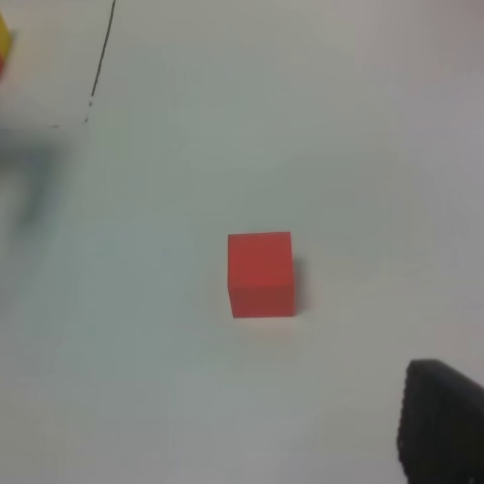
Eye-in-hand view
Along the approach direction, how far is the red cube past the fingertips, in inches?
9 in
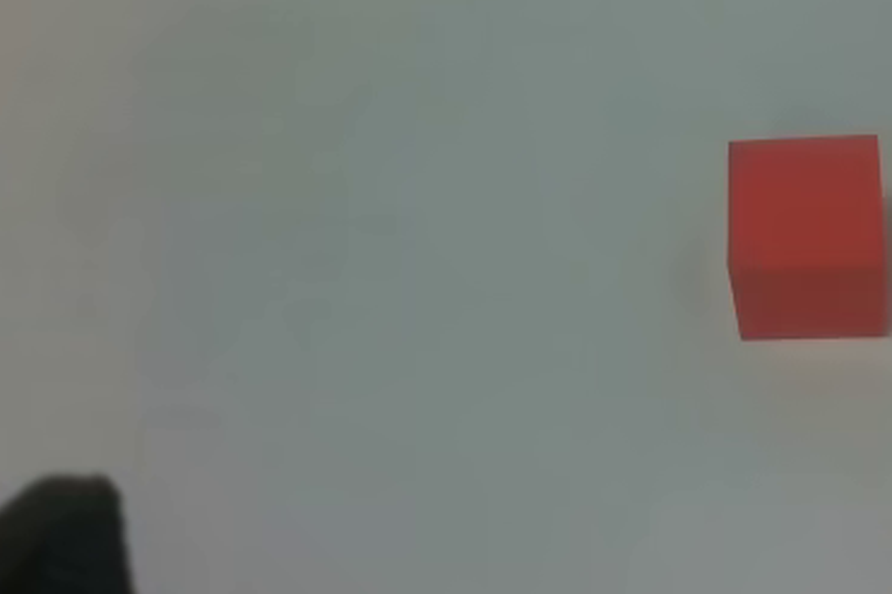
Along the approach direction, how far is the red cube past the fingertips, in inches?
9 in
